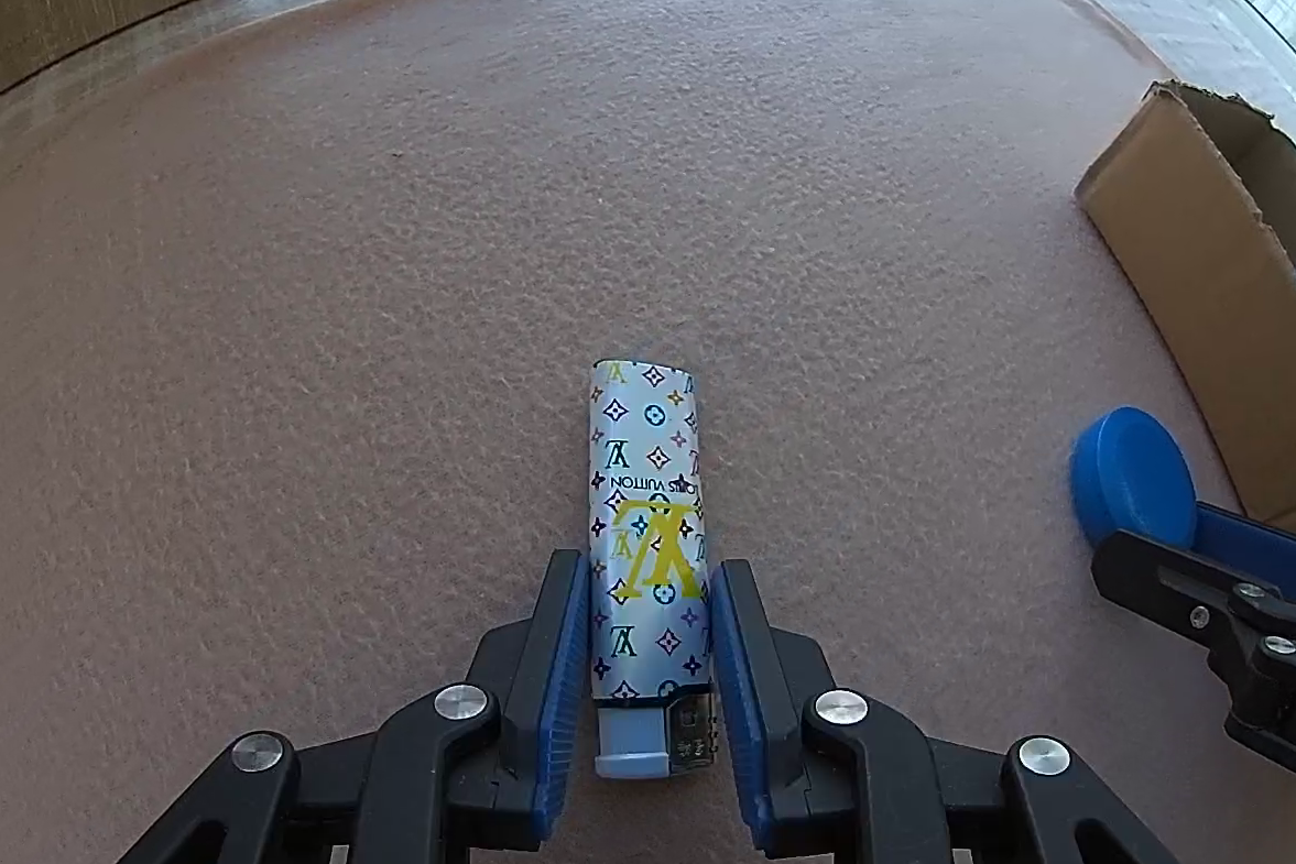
**Question:** The white lighter at (648, 527): how wide, in cm?
**Answer:** 2.0 cm

**Question:** From where the camera stands, is the pink mat at (425, 252) or the white lighter at (648, 527) closer?
[A] the white lighter
[B] the pink mat
**Answer:** [A]

**Question:** Guess how far the disc at (1132, 472) is from the lens.
[A] 121.9 cm
[B] 15.3 cm
[C] 61.1 cm
[D] 30.6 cm
**Answer:** [B]

